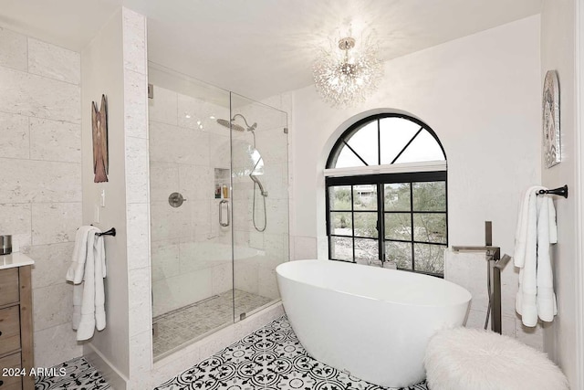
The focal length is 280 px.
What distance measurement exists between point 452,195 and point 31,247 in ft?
11.2

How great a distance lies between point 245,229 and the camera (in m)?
3.08

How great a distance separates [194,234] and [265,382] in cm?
137

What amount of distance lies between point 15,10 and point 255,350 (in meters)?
3.05

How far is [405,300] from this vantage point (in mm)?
2389

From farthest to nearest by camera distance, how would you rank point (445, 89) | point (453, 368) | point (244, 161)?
point (244, 161) → point (445, 89) → point (453, 368)

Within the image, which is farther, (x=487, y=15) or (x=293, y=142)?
(x=293, y=142)

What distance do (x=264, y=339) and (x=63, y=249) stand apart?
1904 mm

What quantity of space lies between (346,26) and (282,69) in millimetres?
887

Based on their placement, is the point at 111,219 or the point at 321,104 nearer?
the point at 111,219

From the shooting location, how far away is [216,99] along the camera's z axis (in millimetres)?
2750

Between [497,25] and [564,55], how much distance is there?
3.53 ft

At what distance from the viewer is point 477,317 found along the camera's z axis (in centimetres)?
228

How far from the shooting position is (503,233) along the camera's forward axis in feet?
7.21

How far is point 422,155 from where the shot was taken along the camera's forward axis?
2785 millimetres

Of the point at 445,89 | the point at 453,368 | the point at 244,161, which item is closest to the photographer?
the point at 453,368

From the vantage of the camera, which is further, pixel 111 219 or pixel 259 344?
pixel 259 344

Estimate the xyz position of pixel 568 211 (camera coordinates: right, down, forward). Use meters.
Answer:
(1.25, 0.07, 1.29)

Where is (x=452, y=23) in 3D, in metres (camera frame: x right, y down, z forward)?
(1.20, -1.28, 2.12)

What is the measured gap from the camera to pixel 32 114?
221cm

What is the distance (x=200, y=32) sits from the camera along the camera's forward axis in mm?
2182

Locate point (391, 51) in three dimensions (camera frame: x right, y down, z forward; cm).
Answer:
(88, -128, 254)

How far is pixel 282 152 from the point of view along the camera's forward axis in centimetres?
344
